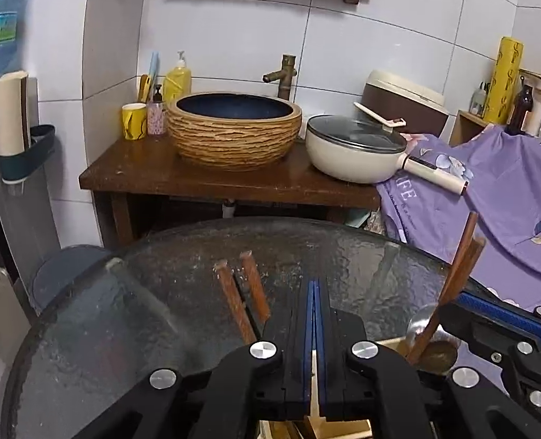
Q1. If I'm looking through this camera, how far away is the point at (203, 64) in centimetres? No need to be exact.
A1. ~103 cm

Q2. What's the range from the camera to the point at (305, 52) in centimetres? No need to be exact.
A2. ~102 cm

Q3. The point at (280, 26) is less than 53 cm from camera, true? Reply YES or NO.
A3. NO

Q4. Could you work out the distance between the point at (305, 52) and the point at (150, 244) in centimetres? No need to be exact.
A4. ~86 cm

Q5. Does the point at (523, 63) fall at a range of less than 40 cm from the camera? Reply YES or NO.
A5. NO

Q6. please estimate depth for the point at (150, 244)
Measure in centimetres. No need to be exact.
A6. ~55 cm

Q7. From where this photo was taken, how far away is the point at (401, 225) in centimetres? No need to be exact.
A7. ~79 cm

